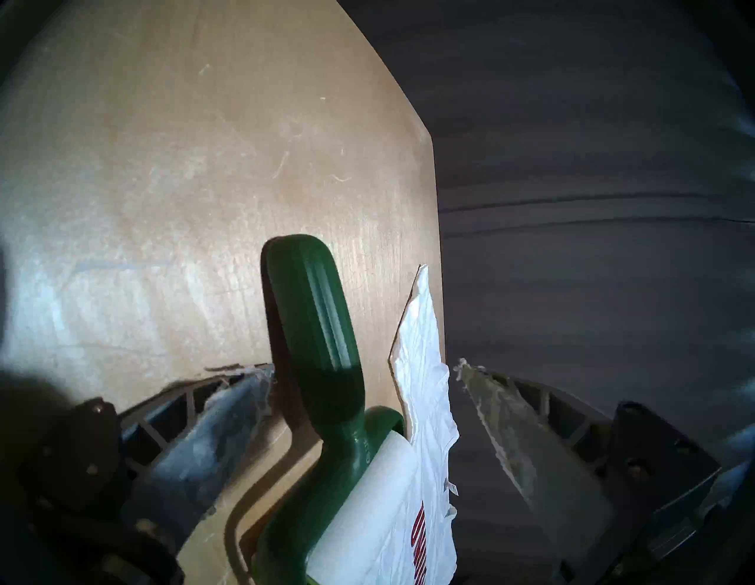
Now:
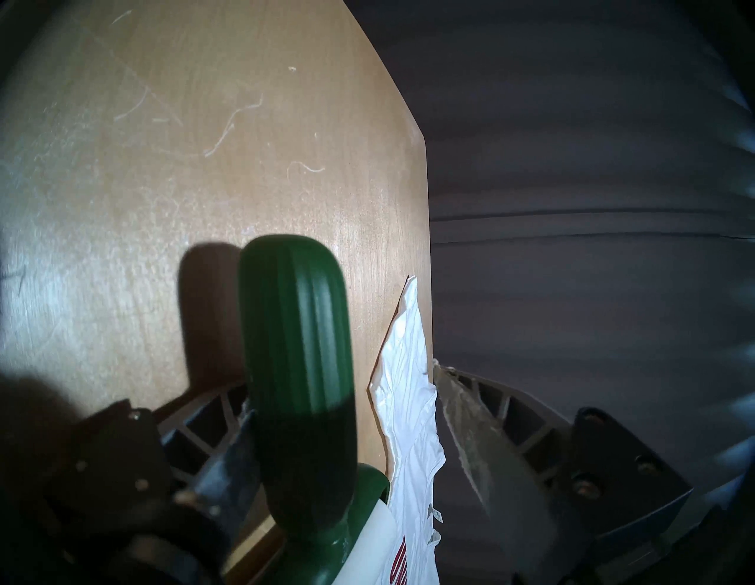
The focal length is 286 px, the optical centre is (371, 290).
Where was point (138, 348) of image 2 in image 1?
[241, 311]
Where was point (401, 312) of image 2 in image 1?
[415, 296]
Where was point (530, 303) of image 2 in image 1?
[540, 290]
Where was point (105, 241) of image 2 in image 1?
[220, 239]
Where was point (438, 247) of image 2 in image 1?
[449, 238]
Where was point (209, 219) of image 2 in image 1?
[278, 223]
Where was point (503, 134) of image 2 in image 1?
[508, 125]
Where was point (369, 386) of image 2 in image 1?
[390, 357]
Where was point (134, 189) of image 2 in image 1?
[233, 204]
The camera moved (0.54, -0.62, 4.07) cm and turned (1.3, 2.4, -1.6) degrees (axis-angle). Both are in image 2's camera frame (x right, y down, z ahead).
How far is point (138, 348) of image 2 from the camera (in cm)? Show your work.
Match in image 1: (241, 311)
Lens distortion: too large to triangulate
Depth by eye ≈ 6.9 cm
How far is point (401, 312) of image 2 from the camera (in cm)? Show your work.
Match in image 1: (415, 296)
Lens distortion: small
Corrected for the turn = (415, 296) rotated by (-1.3, -2.4, 1.6) degrees = (403, 303)
Shift in y = 303 - 312 = -9 px, too small to triangulate
Depth by eye ≈ 27.6 cm
